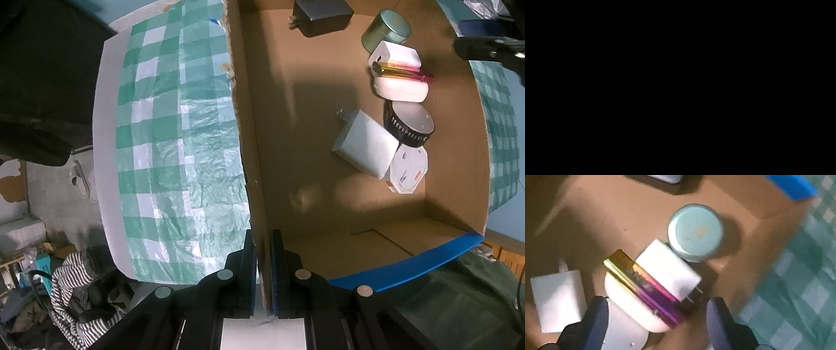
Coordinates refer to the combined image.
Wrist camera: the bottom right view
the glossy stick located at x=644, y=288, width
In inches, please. 0.8 inches
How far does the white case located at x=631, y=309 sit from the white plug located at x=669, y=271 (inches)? 1.7 inches
